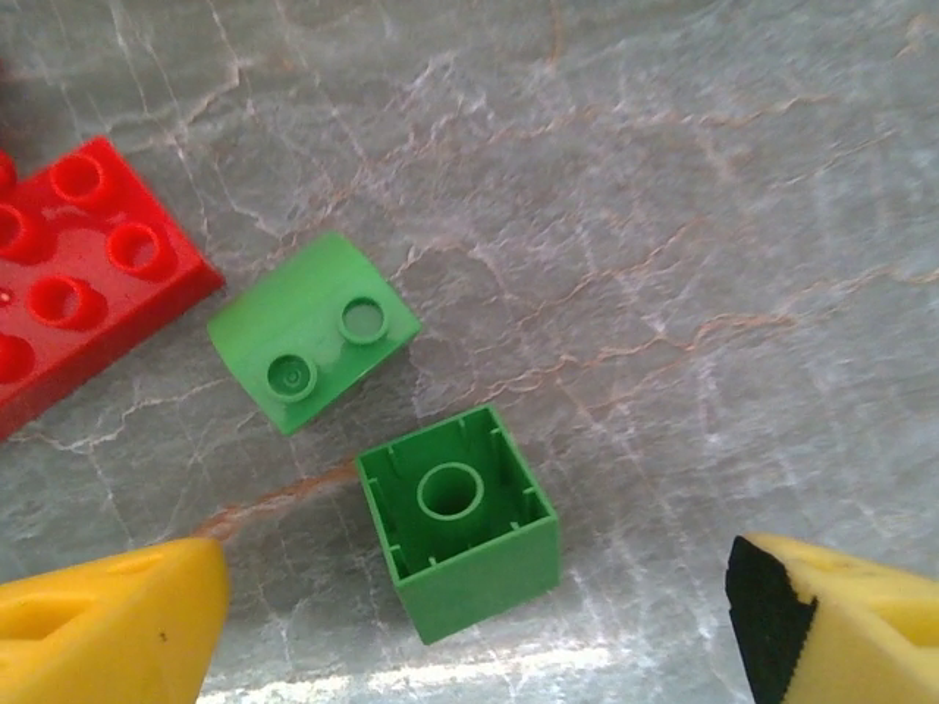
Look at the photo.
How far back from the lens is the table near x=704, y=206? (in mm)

150

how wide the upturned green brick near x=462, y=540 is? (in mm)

31

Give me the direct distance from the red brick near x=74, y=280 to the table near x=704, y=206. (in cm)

14.3

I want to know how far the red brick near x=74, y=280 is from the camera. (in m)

0.101

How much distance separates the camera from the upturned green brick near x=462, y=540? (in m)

0.111

